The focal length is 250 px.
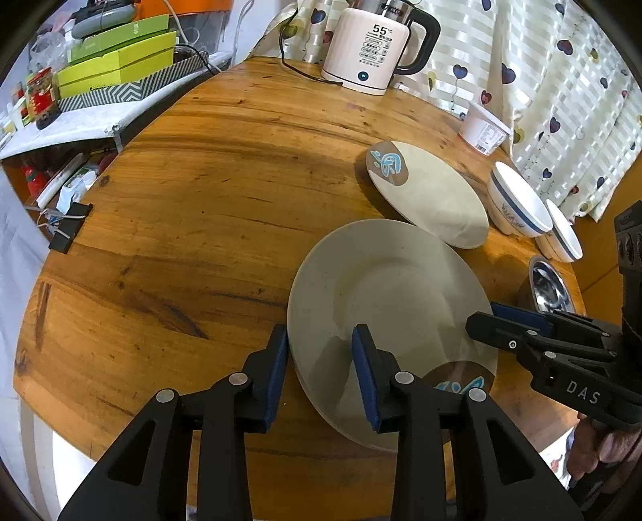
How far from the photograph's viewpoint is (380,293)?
0.149 meters

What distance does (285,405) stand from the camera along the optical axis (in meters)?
0.115

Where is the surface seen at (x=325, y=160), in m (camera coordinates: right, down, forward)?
(0.006, -0.107, 0.226)

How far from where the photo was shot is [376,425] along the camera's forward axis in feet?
0.216

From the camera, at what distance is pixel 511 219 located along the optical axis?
0.213 m

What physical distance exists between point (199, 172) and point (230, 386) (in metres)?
0.180

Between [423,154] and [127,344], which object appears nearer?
[127,344]

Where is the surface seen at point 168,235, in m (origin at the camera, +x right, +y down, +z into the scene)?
(-0.104, -0.023, 0.147)

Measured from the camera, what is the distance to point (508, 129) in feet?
1.177

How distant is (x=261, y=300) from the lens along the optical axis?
0.468 feet

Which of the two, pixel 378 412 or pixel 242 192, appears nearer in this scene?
pixel 378 412

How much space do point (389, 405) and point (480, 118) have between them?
53.3cm

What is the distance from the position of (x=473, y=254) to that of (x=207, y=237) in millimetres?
238

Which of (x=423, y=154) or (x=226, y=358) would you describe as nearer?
(x=226, y=358)

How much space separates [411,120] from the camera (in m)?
0.367

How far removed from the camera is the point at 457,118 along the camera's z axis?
0.529 m

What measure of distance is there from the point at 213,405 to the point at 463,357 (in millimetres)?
153
